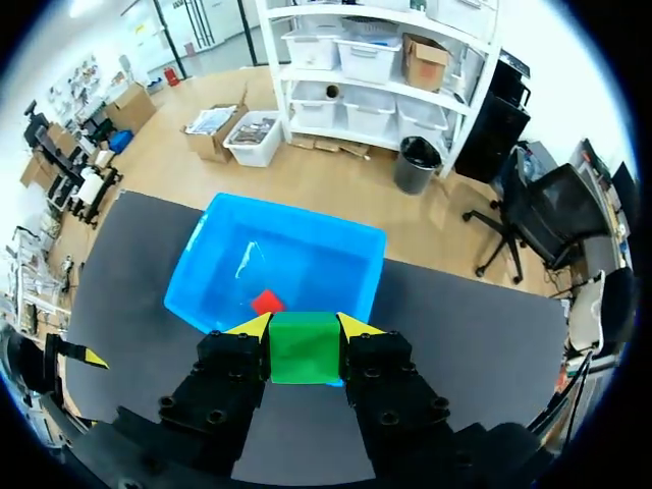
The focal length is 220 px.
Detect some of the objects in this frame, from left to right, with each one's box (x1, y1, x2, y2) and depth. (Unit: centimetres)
1. blue plastic bin: [164, 194, 386, 333]; 30.5 cm
2. cardboard box: [180, 98, 249, 163]; 125.2 cm
3. white plastic bin: [223, 111, 281, 167]; 123.9 cm
4. red block: [252, 289, 285, 316]; 24.0 cm
5. white shelf: [280, 64, 470, 115]; 80.3 cm
6. white plastic bin: [290, 82, 337, 128]; 106.1 cm
7. white shelf: [290, 106, 399, 151]; 122.3 cm
8. white plastic bin: [343, 86, 396, 135]; 103.1 cm
9. black trash can: [394, 137, 441, 195]; 108.0 cm
10. white plastic bin: [397, 96, 448, 148]; 100.2 cm

